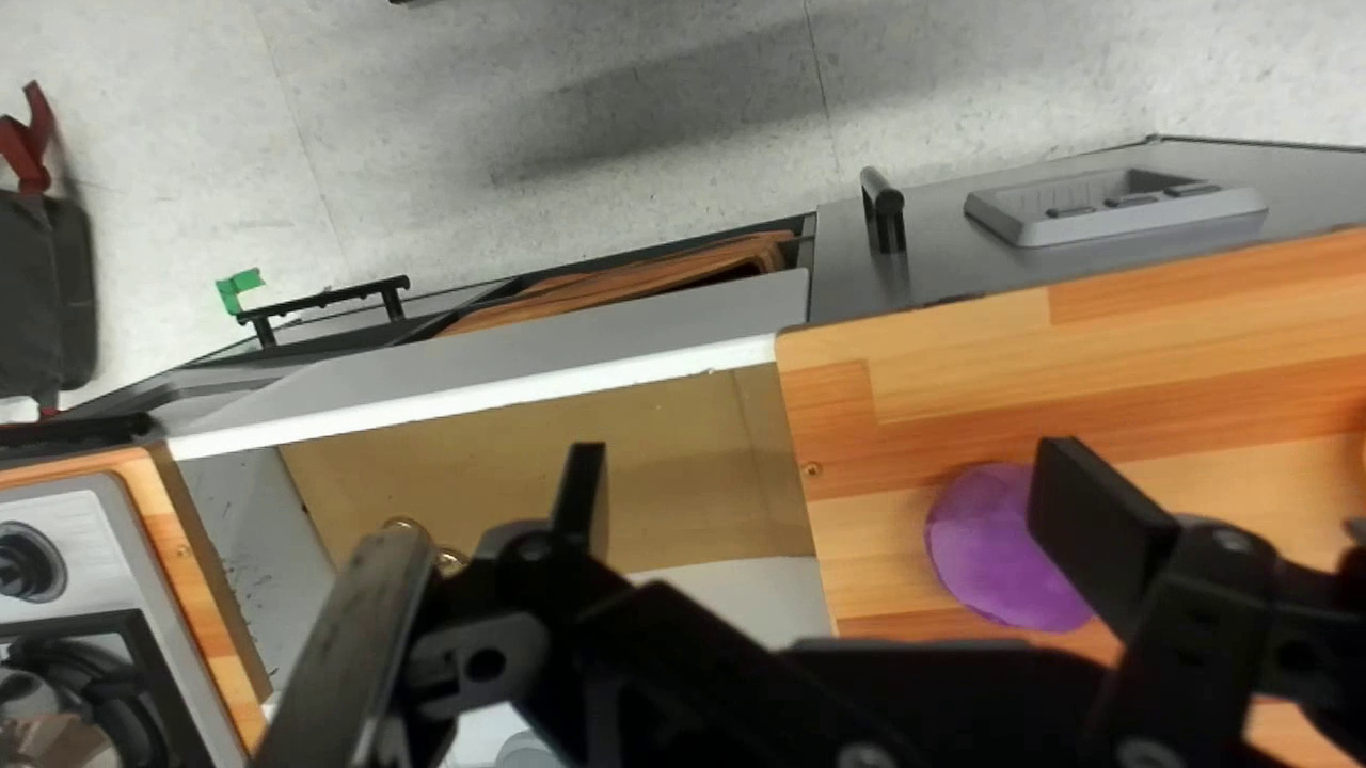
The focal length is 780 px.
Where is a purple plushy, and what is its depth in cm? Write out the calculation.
Location: (994, 566)
Opposite edges: (963, 473), (1029, 628)
Span in pixels = sqrt((1029 - 963)^2 + (628 - 473)^2) = 168 px
True span: about 6.7 cm
Distance from the camera = focal length * true span / span in pixels = 780 * 6.7 / 168 = 31.1 cm
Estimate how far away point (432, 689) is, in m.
0.11
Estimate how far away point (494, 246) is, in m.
0.97
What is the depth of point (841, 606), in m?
0.36
